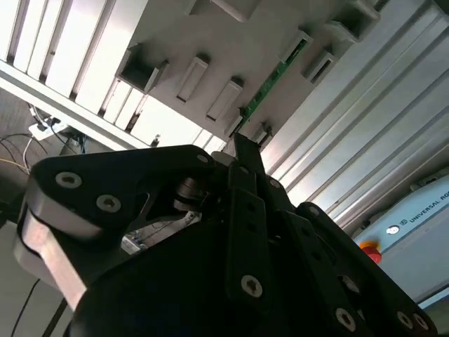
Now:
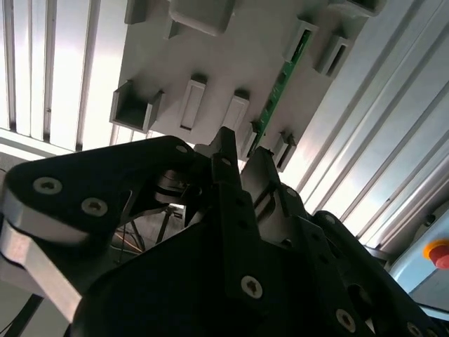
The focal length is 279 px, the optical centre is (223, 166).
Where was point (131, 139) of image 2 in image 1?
[128, 96]
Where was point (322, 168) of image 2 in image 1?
[289, 163]
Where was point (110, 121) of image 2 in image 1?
[115, 75]
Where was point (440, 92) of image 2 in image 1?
[394, 119]
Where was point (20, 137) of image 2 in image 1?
[16, 72]
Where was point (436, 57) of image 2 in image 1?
[396, 89]
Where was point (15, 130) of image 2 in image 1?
[11, 64]
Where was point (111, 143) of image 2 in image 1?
[106, 98]
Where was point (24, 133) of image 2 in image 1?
[21, 69]
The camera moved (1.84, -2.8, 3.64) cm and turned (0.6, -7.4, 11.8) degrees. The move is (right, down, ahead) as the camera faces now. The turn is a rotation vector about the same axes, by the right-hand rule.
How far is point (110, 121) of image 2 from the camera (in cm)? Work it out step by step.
In image 1: (115, 75)
Lens distortion: small
Corrected for the turn = (115, 75) rotated by (-0.6, 7.4, -11.8) degrees = (140, 101)
Disparity in x = 140 - 110 = 30 px
Pixels from centre = 140 - 223 = -83 px
Depth = (focal length * move right - pixels from centre * move ahead) / disparity = (279 * 1.84 - (-83) * 3.64) / 30 = (513.36 - (-302.12)) / 30 = 815.48 / 30 = 27.2 cm
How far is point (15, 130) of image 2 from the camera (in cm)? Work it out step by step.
In image 1: (11, 64)
Lens distortion: small
Corrected for the turn = (11, 64) rotated by (-0.6, 7.4, -11.8) degrees = (49, 114)
Disparity in x = 49 - 15 = 34 px
Pixels from centre = 49 - 223 = -174 px
Depth = (focal length * move right - pixels from centre * move ahead) / disparity = (279 * 1.84 - (-174) * 3.64) / 34 = (513.36 - (-633.36)) / 34 = 1146.72 / 34 = 33.7 cm
